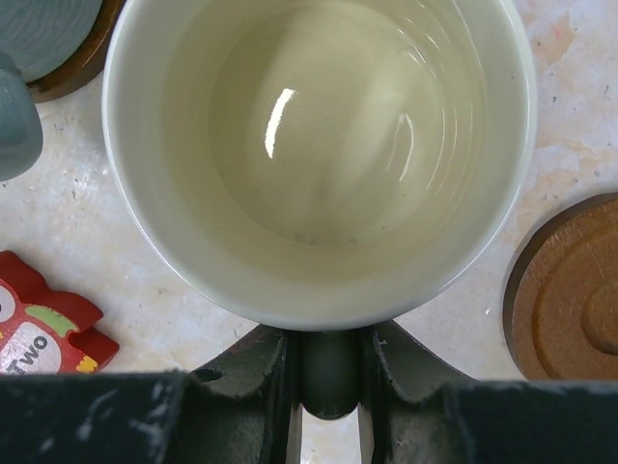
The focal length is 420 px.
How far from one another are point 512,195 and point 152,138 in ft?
0.255

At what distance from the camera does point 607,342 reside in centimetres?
18.4

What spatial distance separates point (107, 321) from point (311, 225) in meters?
0.132

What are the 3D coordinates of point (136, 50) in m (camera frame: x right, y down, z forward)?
(-0.035, -0.037, 0.087)

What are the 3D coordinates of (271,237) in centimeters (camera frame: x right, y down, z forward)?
(-1.1, 0.2, 12.4)

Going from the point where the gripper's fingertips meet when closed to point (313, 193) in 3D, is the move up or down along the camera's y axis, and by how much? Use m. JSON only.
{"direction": "up", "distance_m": 0.033}

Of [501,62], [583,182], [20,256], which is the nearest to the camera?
[501,62]

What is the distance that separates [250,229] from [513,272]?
0.131 metres

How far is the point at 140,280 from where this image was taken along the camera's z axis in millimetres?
202

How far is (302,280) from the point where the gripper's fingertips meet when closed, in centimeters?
5.0

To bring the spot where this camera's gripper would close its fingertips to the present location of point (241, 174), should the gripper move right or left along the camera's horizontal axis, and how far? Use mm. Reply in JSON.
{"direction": "left", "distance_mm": 29}

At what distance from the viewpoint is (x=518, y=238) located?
0.606 feet

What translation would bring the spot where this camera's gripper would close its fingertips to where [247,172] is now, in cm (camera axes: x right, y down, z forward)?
(-2.7, -3.9, -2.2)

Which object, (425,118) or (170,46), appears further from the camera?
(425,118)

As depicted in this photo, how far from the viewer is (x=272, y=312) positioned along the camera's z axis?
9.2 cm

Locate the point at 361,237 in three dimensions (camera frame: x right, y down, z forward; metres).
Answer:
(0.016, 0.002, 0.125)

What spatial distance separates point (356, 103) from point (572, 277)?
5.15 inches

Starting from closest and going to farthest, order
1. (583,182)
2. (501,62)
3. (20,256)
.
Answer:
1. (501,62)
2. (583,182)
3. (20,256)

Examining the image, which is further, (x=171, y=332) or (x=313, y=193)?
(x=171, y=332)

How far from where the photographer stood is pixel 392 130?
0.402ft

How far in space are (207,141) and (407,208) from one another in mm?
59

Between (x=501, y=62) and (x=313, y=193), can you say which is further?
(x=313, y=193)

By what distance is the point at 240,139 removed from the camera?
12.4 centimetres

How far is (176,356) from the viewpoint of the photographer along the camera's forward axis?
208mm

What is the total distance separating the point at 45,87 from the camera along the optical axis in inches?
7.05

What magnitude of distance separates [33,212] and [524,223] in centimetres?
22.5

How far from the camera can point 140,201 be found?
0.295ft
